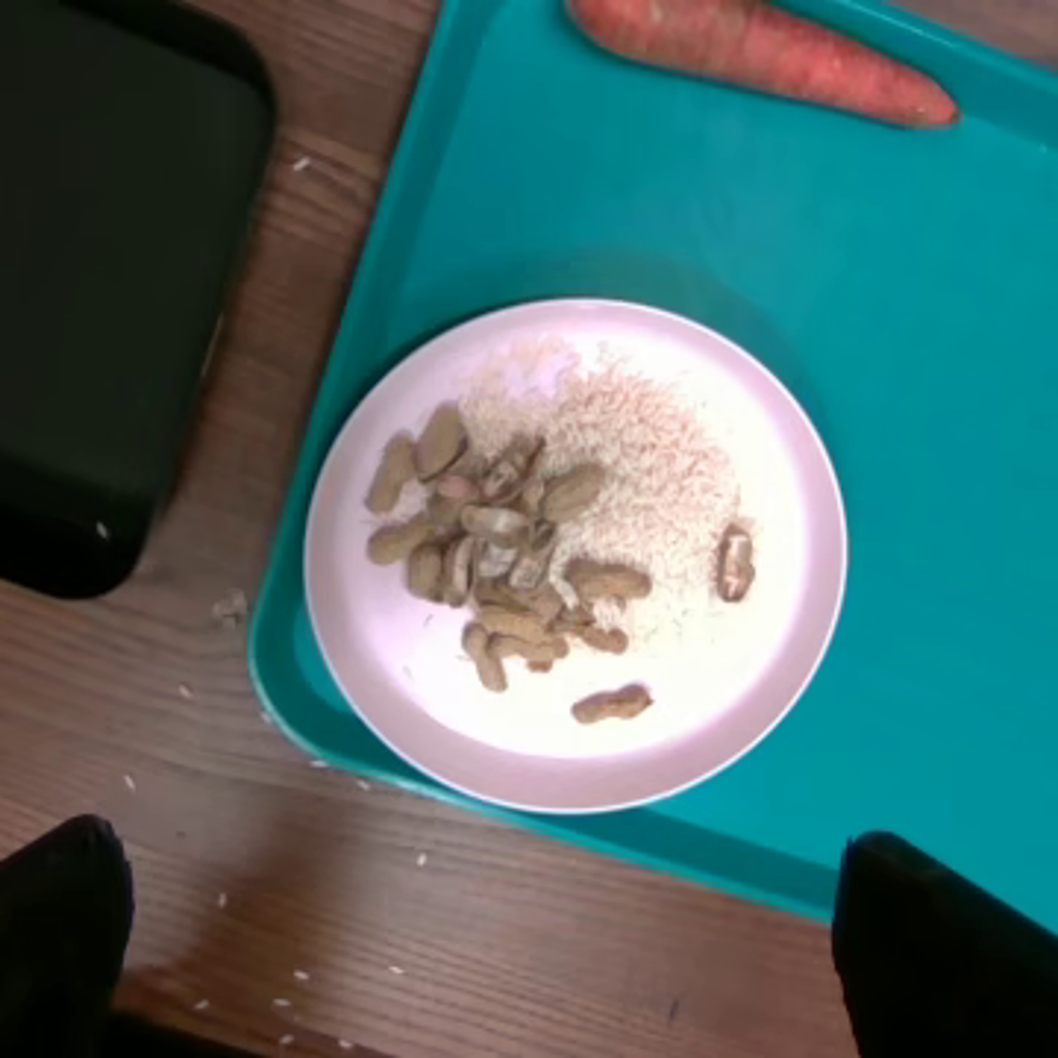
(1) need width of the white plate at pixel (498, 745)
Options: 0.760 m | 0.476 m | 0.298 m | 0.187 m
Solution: 0.187 m
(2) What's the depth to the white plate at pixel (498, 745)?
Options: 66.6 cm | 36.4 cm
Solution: 36.4 cm
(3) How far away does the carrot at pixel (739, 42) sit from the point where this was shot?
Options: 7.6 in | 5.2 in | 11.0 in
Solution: 11.0 in
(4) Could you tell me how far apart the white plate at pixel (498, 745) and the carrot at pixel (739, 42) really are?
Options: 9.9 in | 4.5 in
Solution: 9.9 in
